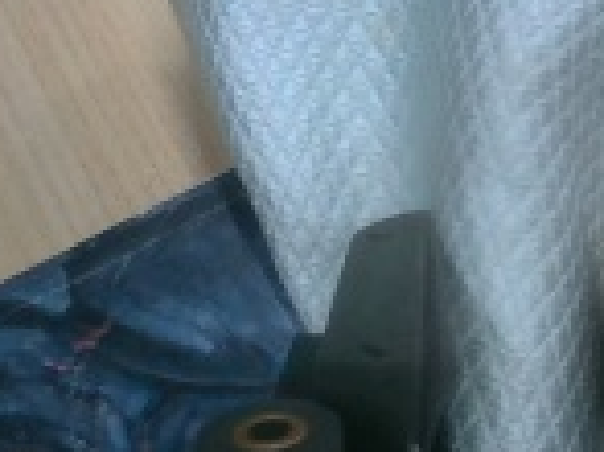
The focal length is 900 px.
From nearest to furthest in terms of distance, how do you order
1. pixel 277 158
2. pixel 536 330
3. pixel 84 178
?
pixel 536 330 → pixel 277 158 → pixel 84 178

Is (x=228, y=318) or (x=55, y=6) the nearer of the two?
(x=228, y=318)

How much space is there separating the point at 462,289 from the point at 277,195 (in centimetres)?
2.7

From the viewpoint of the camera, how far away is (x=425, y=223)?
88 mm

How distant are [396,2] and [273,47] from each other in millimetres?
15

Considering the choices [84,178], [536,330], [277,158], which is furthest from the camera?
[84,178]

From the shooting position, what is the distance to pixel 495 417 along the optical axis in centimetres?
7.8

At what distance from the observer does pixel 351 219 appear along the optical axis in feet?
0.323

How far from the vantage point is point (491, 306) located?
0.081 meters

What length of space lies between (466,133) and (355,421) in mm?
31

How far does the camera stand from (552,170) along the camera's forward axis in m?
0.082

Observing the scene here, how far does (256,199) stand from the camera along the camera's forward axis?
4.12 inches

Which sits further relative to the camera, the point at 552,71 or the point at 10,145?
the point at 10,145

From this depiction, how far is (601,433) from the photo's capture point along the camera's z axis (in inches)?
3.18

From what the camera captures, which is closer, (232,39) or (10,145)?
(232,39)

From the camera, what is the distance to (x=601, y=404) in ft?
0.268

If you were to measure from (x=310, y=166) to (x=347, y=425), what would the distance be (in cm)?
3.9

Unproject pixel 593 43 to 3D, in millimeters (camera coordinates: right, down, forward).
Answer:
(28, -18, 83)

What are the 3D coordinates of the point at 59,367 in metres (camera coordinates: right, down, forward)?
(-0.030, 0.018, 0.119)

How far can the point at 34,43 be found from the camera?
0.156m

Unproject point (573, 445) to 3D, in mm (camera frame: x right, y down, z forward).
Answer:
(25, 20, 78)
